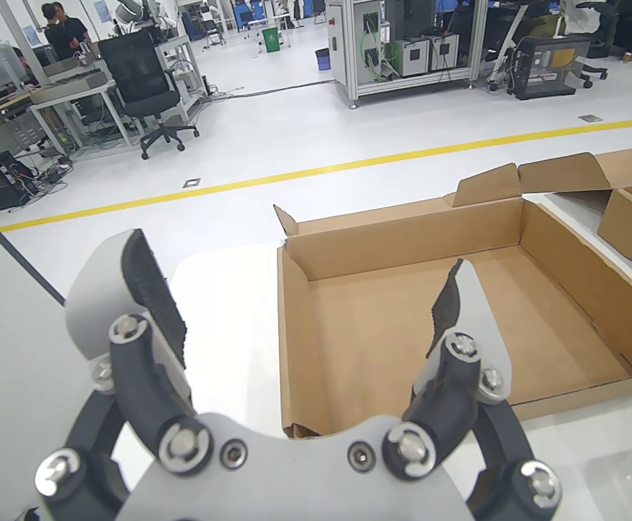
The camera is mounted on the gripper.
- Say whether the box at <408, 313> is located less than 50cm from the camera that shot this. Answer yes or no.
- yes
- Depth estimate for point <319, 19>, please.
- 564cm
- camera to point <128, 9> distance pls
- 277cm
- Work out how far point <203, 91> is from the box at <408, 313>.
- 441cm
